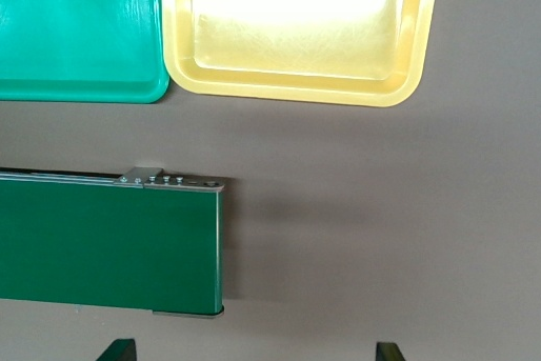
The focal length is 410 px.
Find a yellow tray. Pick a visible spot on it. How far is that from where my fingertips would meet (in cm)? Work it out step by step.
Where the fingertips would meet: pixel (260, 352), depth: about 16.4 cm
Yellow tray: pixel (318, 25), depth: about 42.5 cm
Ahead = object depth - fingertip depth = 42.5 - 16.4 = 26.1 cm
Right of the fingertips: about 4.4 cm
Down from the fingertips: about -24.6 cm
Straight-line distance = sqrt(ahead^2 + right^2 + down^2) = sqrt(26.1^2 + 4.4^2 + (-24.6)^2) = 36.1 cm
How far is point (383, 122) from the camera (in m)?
0.457
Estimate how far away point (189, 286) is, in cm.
46.4
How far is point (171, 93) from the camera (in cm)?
45.7
